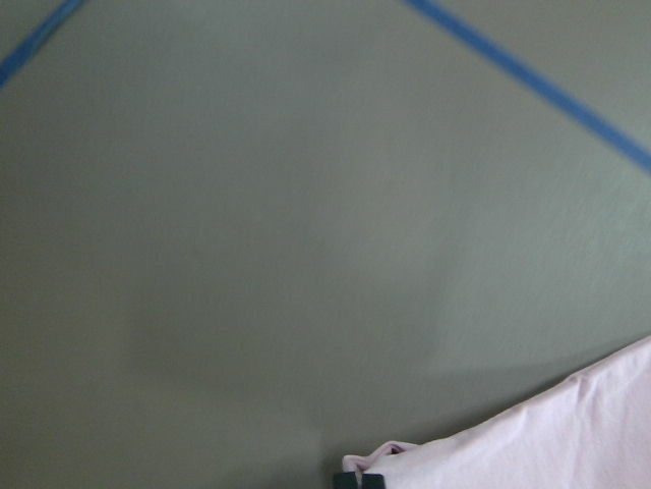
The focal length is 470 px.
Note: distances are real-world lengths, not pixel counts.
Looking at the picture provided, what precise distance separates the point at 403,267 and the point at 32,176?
0.601 ft

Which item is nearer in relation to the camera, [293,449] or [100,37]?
[293,449]

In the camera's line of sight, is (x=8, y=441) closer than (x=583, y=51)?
Yes

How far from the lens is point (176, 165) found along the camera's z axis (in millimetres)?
233

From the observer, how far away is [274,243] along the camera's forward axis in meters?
0.226

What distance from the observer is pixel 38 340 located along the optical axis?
0.687ft

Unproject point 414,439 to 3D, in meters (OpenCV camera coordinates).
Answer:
(0.039, 0.084, 0.207)

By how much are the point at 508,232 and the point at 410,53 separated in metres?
0.109

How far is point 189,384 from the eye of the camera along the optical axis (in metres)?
0.208

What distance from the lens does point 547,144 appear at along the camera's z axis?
245 millimetres

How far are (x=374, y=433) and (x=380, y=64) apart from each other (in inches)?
7.26

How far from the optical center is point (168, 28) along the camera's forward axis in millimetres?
247

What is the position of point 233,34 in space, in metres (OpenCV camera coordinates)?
(-0.049, -0.112, 0.250)

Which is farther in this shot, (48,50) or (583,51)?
(583,51)

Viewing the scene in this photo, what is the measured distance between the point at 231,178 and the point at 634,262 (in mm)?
202

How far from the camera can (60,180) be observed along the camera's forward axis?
22.7 cm

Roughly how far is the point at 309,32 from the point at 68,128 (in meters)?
0.133

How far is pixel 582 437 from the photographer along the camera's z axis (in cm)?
21.0

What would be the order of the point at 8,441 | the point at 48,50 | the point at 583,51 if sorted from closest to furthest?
the point at 8,441, the point at 48,50, the point at 583,51

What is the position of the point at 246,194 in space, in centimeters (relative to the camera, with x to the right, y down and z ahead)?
(-3.9, -2.6, 23.1)

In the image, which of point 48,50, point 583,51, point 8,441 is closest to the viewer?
point 8,441

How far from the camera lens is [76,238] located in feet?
0.726

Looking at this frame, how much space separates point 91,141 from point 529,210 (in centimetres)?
21.9
